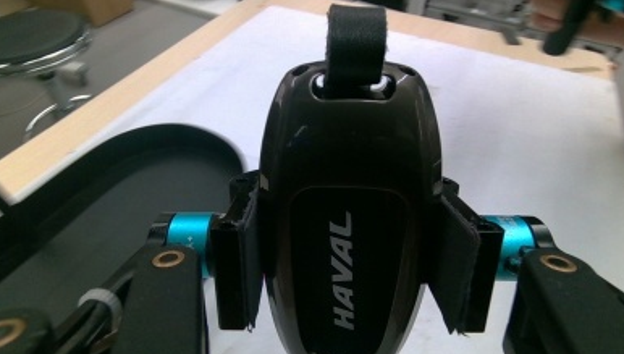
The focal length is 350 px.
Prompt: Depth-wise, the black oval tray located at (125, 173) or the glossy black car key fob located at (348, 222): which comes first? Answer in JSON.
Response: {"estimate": "glossy black car key fob"}

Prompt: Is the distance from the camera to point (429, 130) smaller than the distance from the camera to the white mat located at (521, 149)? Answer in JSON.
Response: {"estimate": true}

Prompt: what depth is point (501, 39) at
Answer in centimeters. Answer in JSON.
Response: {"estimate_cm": 55.1}

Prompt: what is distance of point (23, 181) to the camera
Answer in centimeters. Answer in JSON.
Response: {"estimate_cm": 33.0}

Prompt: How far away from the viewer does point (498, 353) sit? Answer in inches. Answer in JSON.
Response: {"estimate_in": 9.0}

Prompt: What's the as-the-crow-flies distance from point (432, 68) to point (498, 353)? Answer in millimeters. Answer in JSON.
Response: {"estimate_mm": 349}

